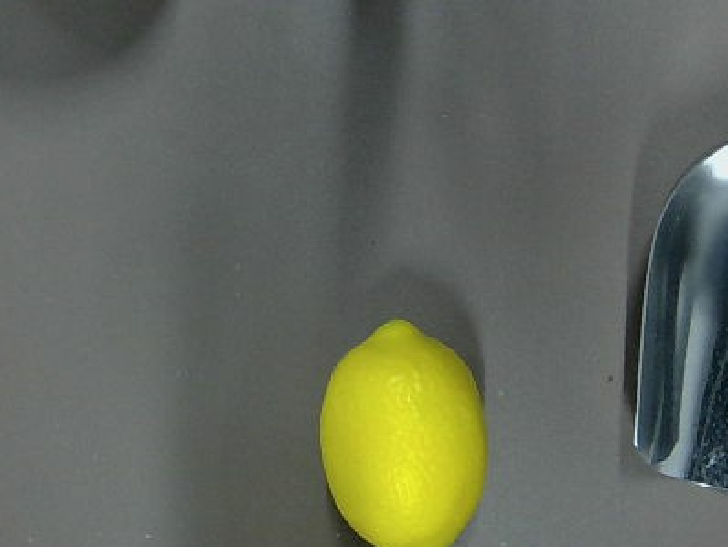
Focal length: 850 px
Question: I'd like the distance from the camera to point [525, 278]. Use a full sentence.
Answer: The z-distance from the camera to point [525, 278] is 14.2 inches.

Question: I'd like the distance from the camera to point [150, 463]. Use a full sentence.
Answer: The z-distance from the camera to point [150, 463] is 14.7 inches.

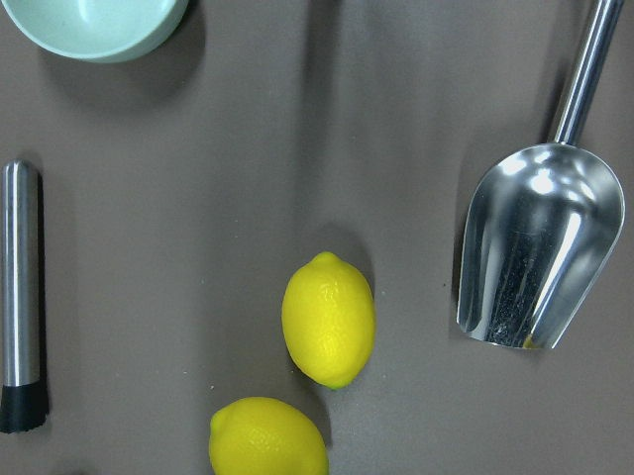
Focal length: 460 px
Question: I'd like the distance from the camera to point [606, 121]. Use a full sentence.
Answer: The z-distance from the camera to point [606, 121] is 13.1 inches.

Question: I'd like the distance from the camera to point [356, 221]. Use a full sentence.
Answer: The z-distance from the camera to point [356, 221] is 13.7 inches.

